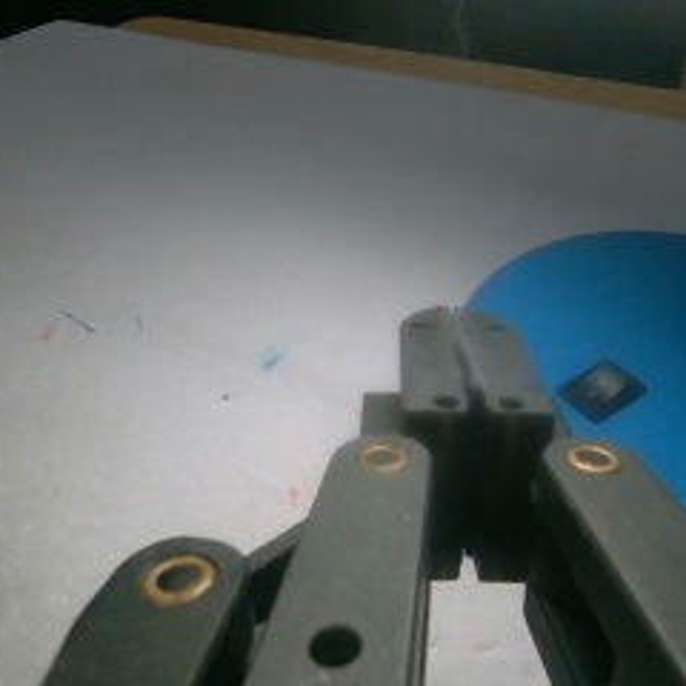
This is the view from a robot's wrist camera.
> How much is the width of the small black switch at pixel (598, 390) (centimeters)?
1.4 centimeters.
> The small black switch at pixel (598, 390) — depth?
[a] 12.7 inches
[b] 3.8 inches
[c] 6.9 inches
c
